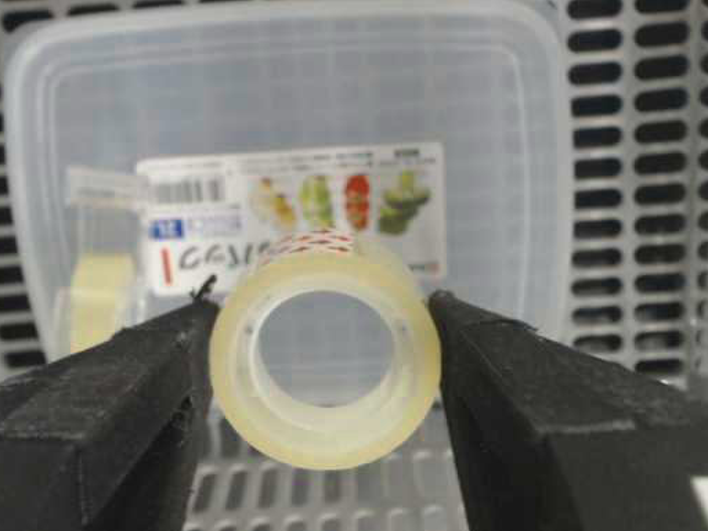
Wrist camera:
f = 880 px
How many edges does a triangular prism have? Nine edges
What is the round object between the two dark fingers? A roll of clear tape
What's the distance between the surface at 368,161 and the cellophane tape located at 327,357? ~81 mm
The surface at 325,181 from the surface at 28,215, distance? ~112 mm
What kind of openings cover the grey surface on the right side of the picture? It has rows of elongated slots with rounded ends.
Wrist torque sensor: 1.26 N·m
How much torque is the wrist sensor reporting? The wrist sensor is reporting 1.26 N·m.
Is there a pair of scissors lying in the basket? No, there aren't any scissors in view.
